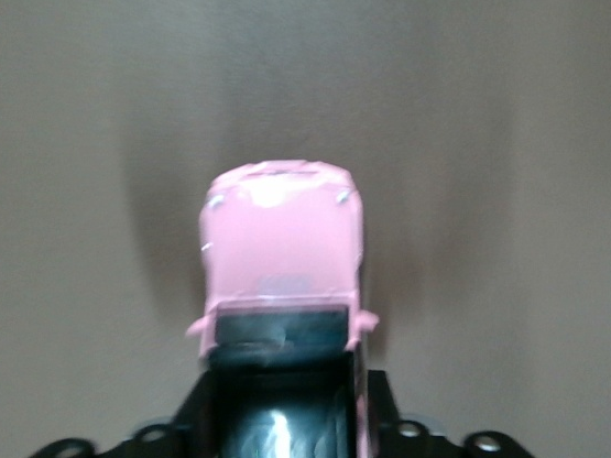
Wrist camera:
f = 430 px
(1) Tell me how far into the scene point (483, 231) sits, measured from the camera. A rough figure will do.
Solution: roughly 159 millimeters
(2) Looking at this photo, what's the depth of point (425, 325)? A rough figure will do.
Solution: roughly 165 millimeters
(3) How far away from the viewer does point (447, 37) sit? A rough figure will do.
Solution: roughly 149 millimeters
